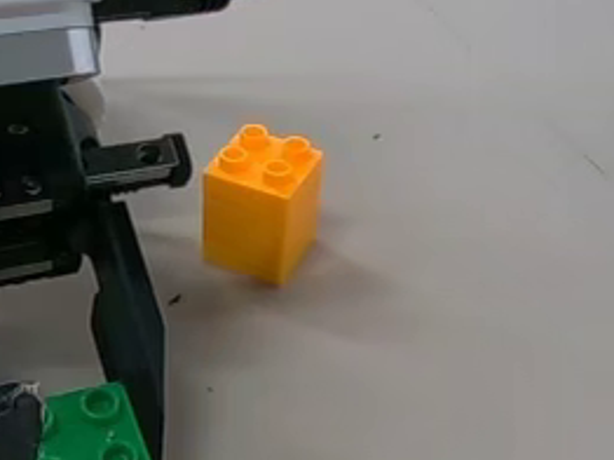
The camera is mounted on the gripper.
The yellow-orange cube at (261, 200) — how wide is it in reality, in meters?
0.038 meters

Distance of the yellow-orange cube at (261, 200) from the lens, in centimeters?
28.8 centimeters

